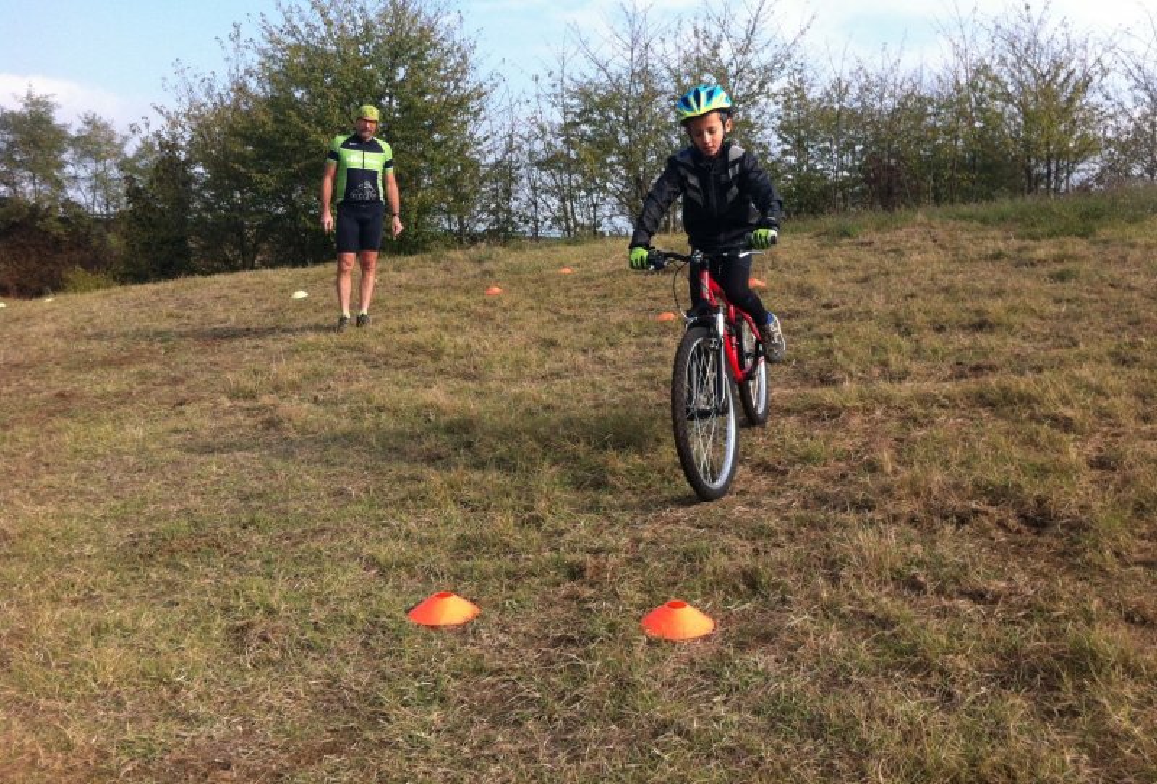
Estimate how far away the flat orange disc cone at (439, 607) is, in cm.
310.5
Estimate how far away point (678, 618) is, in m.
2.89
